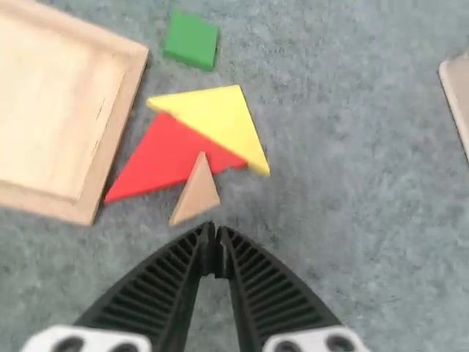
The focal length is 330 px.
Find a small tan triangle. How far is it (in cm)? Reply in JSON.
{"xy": [196, 192], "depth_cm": 20.8}
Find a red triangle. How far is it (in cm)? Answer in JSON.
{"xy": [157, 167], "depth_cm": 20.6}
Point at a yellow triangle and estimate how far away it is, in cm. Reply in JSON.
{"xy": [216, 117], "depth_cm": 23.4}
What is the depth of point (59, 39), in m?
0.209
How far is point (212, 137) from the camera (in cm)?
22.8
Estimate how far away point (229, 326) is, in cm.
20.4
